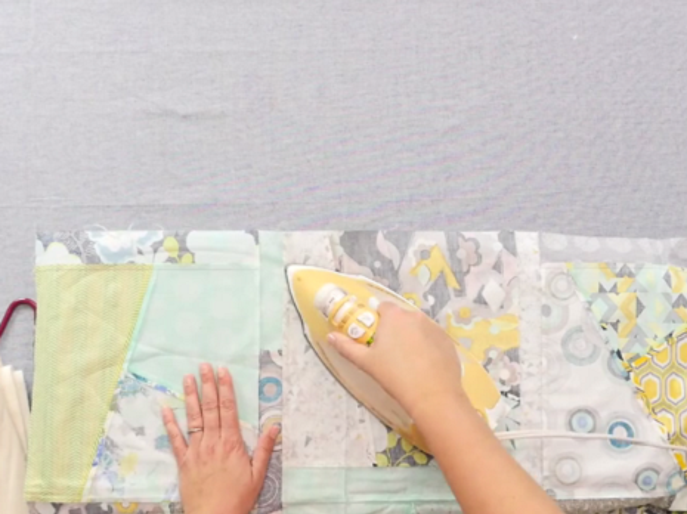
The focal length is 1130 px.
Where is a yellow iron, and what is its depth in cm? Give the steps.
Pixel: (361, 325)
Endpoints: (287, 276), (494, 427)
Size in pixels = sqrt((494 - 287)^2 + (427 - 276)^2) = 256 px
Actual size: about 26.5 cm
Distance from the camera = focal length * actual size / size in pixels = 1130 * 26.5 / 256 = 117.0 cm
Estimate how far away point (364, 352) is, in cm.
114.1
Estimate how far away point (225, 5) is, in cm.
138.4
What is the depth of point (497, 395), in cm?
118.9
